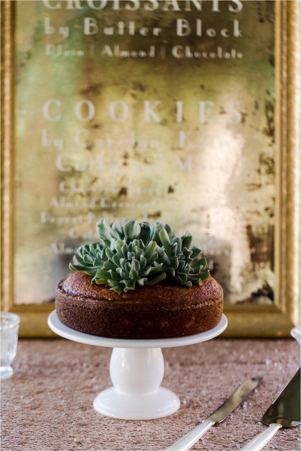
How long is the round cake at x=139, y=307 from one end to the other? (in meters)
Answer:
I'd guess 0.222 meters.
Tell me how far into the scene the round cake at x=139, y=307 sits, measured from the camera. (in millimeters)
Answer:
Close to 809 millimeters.
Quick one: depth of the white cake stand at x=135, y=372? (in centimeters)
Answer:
It's about 89.4 centimeters away.
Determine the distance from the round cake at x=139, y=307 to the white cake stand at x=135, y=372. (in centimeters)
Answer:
I'd say 13.5 centimeters.
